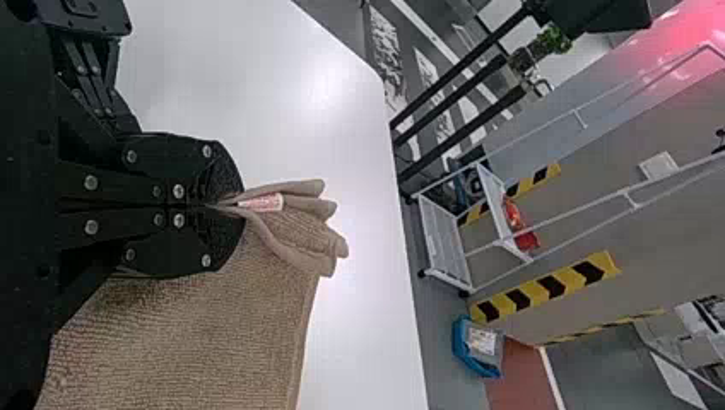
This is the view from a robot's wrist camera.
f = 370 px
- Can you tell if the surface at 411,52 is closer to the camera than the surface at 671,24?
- No.
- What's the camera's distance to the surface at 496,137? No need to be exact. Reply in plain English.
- As far as I can tell, the surface at 496,137 is 257 centimeters from the camera.
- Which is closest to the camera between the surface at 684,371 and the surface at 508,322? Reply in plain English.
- Between the surface at 508,322 and the surface at 684,371, the nearer to the camera turns out to be the surface at 508,322.
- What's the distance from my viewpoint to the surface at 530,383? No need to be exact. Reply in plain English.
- In this image, the depth of the surface at 530,383 is roughly 229 centimeters.
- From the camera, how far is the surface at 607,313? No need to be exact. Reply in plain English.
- As far as I can tell, the surface at 607,313 is 212 centimeters from the camera.
